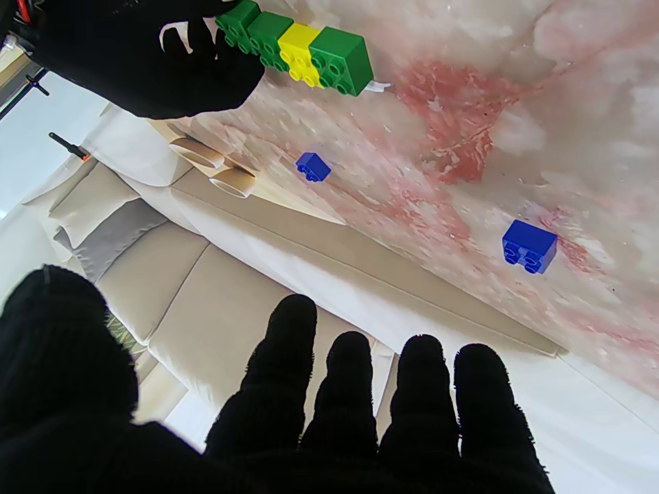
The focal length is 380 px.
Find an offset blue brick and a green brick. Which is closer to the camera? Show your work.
Offset blue brick: at (527, 241), depth ~ 27.1 cm
Green brick: at (338, 49), depth ~ 22.5 cm
Depths: 22.5 < 27.1
Closer to the camera: green brick
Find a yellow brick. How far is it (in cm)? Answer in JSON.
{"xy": [301, 35], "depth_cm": 24.5}
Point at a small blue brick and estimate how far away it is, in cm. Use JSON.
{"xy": [314, 167], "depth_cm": 43.5}
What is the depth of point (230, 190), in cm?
72.5
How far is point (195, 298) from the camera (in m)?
0.69
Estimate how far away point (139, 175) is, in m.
0.83
